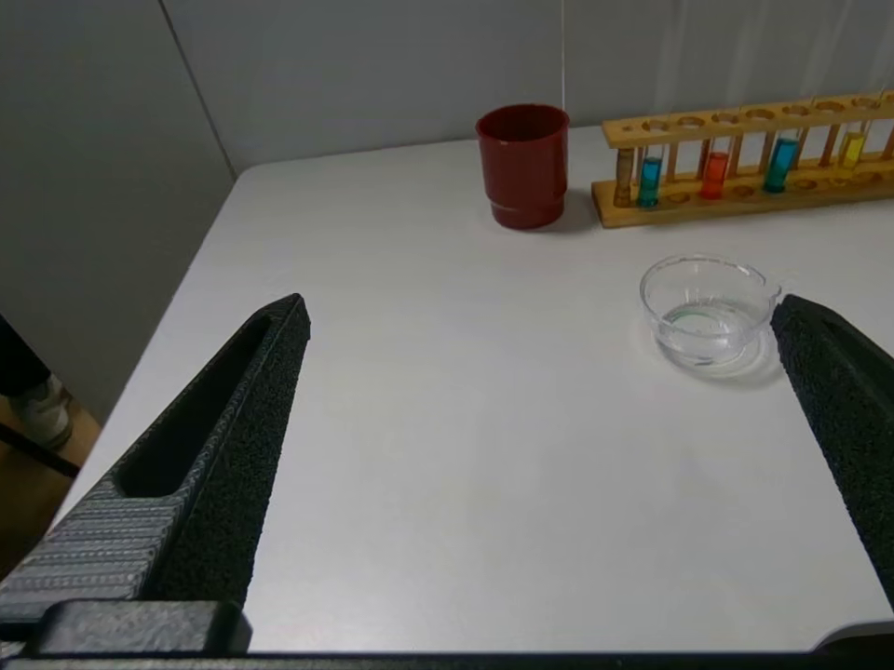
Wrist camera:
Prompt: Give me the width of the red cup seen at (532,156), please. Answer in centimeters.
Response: about 7.3 cm

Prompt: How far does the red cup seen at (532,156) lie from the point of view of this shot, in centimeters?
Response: about 50.3 cm

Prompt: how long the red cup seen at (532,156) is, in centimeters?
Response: about 11.4 cm

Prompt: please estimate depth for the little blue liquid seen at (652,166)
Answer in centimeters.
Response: about 52.0 cm

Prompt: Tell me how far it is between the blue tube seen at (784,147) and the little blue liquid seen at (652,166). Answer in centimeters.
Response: about 11.3 cm

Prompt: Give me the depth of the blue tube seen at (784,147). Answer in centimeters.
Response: about 51.3 cm

